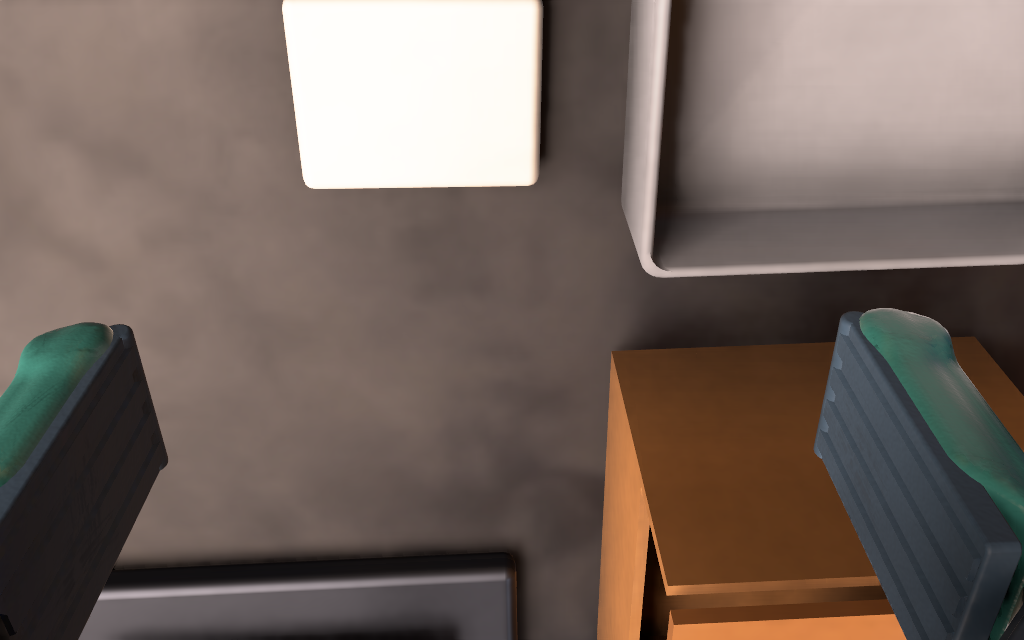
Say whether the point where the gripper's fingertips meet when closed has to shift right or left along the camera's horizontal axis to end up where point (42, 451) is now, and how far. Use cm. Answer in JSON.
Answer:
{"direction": "left", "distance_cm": 5.0}

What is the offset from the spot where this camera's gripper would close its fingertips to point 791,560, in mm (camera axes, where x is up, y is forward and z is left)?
(-45, 76, -66)

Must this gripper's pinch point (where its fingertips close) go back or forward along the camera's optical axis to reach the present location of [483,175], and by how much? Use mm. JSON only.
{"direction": "forward", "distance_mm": 102}

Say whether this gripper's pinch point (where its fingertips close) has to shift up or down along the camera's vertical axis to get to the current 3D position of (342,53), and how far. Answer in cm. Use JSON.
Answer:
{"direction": "up", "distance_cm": 7.1}

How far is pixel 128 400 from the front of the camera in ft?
0.416

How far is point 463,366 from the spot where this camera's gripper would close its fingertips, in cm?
14.6

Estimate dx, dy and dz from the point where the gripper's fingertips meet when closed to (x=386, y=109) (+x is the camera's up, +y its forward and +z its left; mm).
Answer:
(60, 91, 27)

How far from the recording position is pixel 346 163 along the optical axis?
0.234 metres

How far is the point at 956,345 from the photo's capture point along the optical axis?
281 millimetres

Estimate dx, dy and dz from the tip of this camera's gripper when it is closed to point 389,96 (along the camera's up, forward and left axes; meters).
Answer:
(0.063, 0.090, 0.026)

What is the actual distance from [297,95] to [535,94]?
5.7 centimetres

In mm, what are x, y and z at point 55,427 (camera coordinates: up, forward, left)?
(-13, 110, 53)

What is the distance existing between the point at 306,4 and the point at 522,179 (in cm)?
6.6

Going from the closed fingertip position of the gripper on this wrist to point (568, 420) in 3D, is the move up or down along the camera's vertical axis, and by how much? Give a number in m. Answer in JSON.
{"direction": "down", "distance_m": 0.022}

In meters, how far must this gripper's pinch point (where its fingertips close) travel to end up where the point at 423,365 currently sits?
0.147

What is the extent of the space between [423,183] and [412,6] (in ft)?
0.144

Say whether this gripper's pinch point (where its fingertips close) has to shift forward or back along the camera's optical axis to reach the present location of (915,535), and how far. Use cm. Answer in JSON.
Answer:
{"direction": "back", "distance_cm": 2.9}

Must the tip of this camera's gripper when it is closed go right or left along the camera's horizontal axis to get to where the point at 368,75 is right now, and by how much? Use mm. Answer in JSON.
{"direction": "left", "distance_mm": 31}

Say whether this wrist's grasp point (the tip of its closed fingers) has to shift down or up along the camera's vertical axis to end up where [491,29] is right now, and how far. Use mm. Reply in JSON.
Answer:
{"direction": "up", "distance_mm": 76}

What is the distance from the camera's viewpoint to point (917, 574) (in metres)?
0.107
